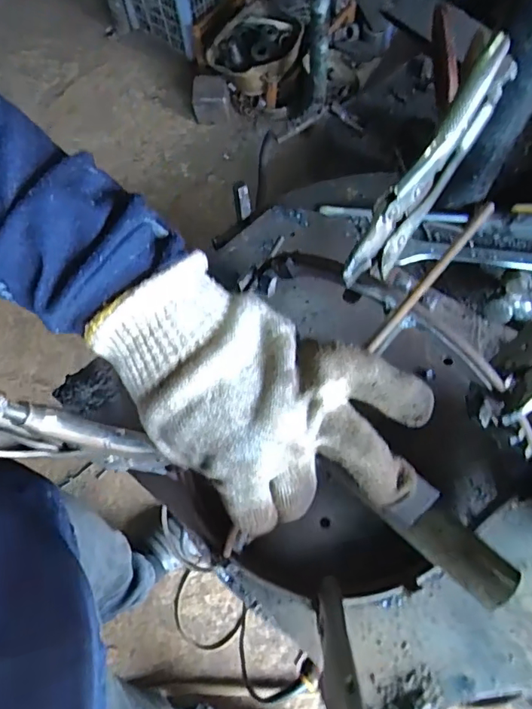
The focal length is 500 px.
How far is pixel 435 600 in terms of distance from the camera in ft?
1.13

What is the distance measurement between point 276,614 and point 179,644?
2.898 feet

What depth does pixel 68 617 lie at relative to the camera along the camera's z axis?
0.960ft

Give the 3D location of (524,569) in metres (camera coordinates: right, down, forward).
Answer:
(0.178, 0.148, 0.349)

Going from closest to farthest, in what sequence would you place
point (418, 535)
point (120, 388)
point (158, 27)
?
point (418, 535)
point (120, 388)
point (158, 27)

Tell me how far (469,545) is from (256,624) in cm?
92.5

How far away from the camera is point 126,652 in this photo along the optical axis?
3.561 ft

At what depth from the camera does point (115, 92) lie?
1707 mm

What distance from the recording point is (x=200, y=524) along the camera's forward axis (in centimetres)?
35.8

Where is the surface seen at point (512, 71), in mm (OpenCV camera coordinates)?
(163, -187, 325)

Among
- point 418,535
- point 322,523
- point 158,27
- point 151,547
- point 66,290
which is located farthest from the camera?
point 158,27

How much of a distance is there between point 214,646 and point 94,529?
63.2 cm

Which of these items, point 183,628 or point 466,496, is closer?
point 466,496

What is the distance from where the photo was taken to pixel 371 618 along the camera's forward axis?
0.34 meters

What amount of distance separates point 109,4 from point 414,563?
1.97 meters

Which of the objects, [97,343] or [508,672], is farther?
[508,672]

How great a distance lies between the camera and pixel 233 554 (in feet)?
1.13

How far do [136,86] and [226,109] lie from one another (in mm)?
354

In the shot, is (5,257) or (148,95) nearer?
(5,257)

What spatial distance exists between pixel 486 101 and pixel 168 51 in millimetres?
1701

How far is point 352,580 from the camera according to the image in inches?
13.39

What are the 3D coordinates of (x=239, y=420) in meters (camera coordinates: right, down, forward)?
(-0.012, 0.030, 0.232)

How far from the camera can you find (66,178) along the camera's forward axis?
8.89 inches
